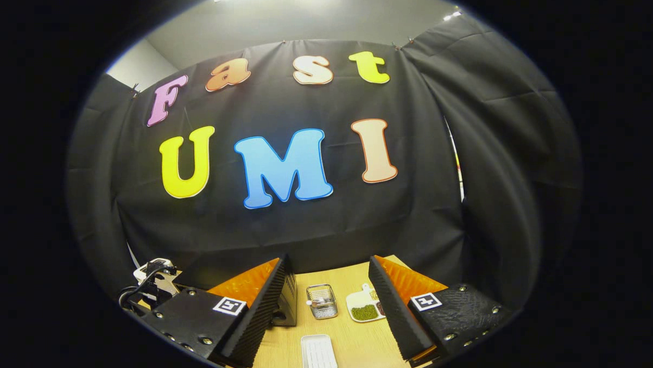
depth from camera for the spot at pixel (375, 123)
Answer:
The spot at pixel (375, 123) sits 69.9 centimetres from the camera.
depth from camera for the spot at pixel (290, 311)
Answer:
The spot at pixel (290, 311) sits 33.5 centimetres from the camera.
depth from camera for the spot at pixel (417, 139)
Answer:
The spot at pixel (417, 139) sits 71.2 centimetres from the camera.
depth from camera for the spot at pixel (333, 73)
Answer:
The spot at pixel (333, 73) sits 67.0 centimetres from the camera.
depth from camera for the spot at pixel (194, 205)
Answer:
The spot at pixel (194, 205) sits 56.1 centimetres from the camera.
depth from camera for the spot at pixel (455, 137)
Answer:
The spot at pixel (455, 137) sits 61.3 centimetres from the camera.
